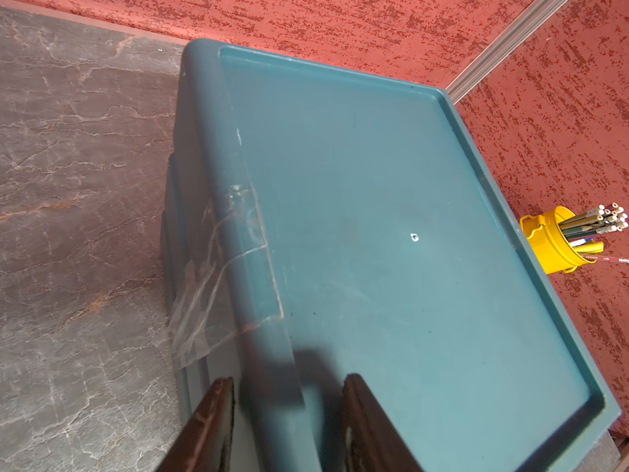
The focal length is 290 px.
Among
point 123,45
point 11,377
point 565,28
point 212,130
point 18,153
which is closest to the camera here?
point 212,130

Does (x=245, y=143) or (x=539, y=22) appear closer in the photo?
(x=245, y=143)

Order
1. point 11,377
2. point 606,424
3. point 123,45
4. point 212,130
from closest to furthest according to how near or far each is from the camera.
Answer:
point 212,130, point 606,424, point 11,377, point 123,45

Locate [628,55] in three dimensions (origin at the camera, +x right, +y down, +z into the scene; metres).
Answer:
(0.533, -0.290, 0.544)

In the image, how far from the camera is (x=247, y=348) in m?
0.089

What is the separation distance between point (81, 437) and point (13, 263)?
0.150m

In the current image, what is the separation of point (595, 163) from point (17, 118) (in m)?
0.886

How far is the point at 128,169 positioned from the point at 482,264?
342mm

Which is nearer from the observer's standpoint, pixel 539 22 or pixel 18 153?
pixel 18 153

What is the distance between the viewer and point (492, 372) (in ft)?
0.479

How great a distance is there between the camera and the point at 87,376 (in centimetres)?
23.1

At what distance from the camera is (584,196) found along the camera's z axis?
60.7 centimetres

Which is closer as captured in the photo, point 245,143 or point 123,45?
point 245,143

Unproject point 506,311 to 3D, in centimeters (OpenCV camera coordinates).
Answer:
(10.2, 3.8, 16.9)

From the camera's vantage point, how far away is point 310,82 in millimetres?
160

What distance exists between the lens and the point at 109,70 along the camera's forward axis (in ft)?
1.119

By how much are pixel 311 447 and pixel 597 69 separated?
0.790 m

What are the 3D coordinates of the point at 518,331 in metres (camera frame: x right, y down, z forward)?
(0.106, 0.047, 0.167)

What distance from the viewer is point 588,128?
593 millimetres

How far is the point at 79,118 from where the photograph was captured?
0.991ft

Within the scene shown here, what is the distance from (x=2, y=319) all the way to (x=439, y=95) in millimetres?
380

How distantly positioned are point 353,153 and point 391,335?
85mm

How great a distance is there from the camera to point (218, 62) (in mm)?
127
